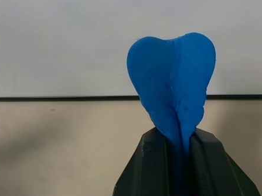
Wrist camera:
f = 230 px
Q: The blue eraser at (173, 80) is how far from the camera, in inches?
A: 3.5
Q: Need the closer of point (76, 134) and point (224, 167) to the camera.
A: point (224, 167)
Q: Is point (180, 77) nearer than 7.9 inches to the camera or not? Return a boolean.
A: true
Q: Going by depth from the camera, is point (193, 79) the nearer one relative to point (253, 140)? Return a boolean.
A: true
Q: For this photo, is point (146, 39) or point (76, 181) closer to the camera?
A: point (146, 39)
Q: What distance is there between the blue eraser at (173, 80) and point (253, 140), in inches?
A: 3.5
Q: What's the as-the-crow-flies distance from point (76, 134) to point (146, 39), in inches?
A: 4.3
